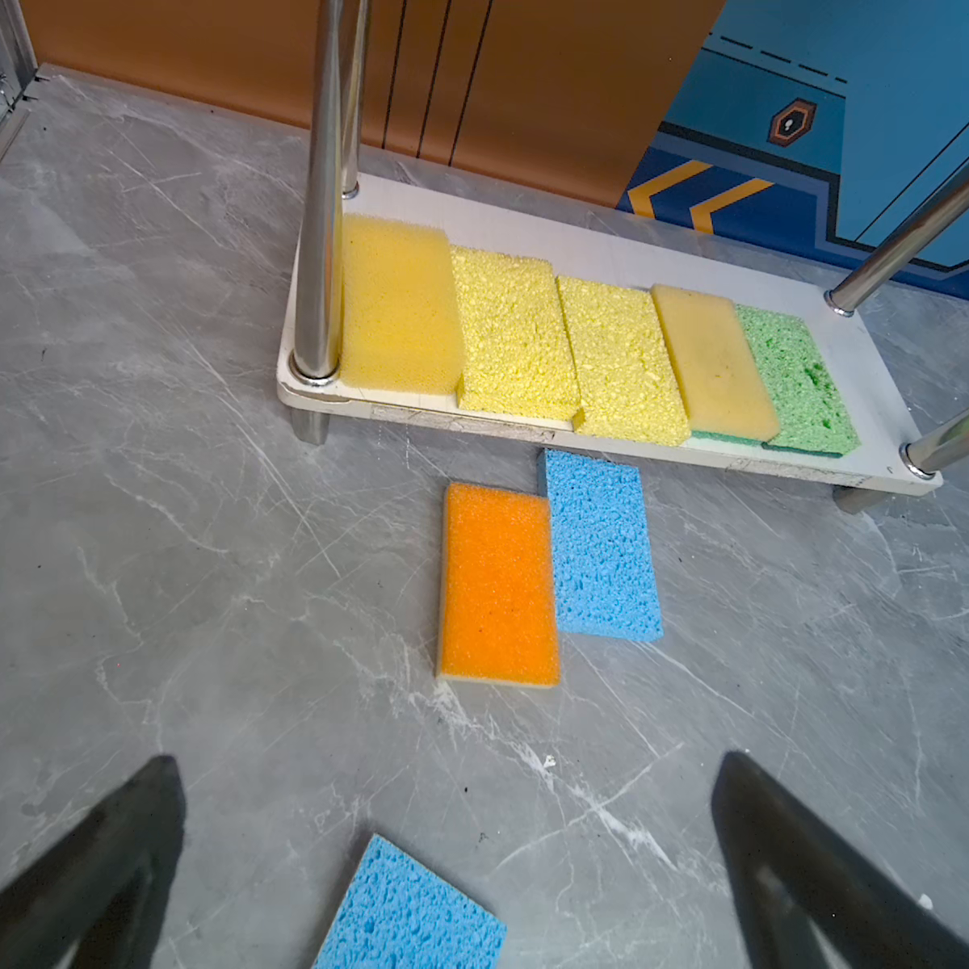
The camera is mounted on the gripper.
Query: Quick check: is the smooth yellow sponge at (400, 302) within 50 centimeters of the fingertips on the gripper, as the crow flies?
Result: yes
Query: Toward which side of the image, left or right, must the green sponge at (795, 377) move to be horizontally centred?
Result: left
